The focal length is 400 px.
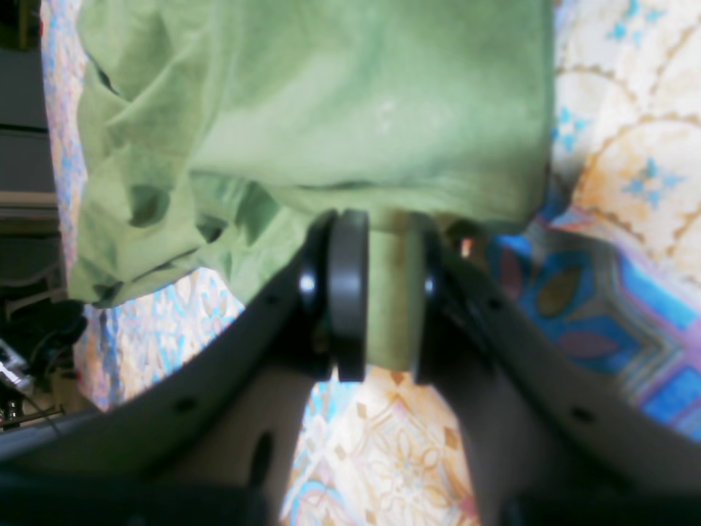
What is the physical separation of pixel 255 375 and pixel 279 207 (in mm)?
132

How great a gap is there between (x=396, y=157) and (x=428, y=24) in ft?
0.117

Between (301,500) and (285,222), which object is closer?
(285,222)

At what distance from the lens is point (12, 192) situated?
82.69 inches

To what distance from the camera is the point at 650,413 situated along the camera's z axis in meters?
0.101

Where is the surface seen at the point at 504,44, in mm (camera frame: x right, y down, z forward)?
(40, -57, 100)

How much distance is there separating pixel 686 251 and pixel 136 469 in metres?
0.121

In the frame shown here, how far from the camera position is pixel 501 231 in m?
0.118

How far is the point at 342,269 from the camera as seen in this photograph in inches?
3.43

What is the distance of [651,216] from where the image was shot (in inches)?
3.87

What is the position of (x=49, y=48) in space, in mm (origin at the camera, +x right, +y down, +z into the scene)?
(-527, -377, 738)

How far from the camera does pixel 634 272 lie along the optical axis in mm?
102

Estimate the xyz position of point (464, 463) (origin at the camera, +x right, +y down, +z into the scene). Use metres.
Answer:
(0.044, 0.077, 0.150)

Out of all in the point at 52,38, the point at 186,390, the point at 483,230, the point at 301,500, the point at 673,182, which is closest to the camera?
the point at 186,390

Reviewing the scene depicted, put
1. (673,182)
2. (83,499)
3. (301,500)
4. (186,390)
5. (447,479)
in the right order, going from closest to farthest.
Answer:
(83,499)
(186,390)
(673,182)
(447,479)
(301,500)

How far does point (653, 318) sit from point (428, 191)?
7.1cm

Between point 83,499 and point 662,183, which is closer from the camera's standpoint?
point 83,499

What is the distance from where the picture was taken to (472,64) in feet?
0.337

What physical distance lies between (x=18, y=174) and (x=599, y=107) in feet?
8.687

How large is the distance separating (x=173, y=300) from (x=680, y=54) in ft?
1.205

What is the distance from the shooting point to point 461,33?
0.103 metres

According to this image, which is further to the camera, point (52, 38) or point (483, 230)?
point (52, 38)

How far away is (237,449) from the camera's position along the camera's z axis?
64 mm
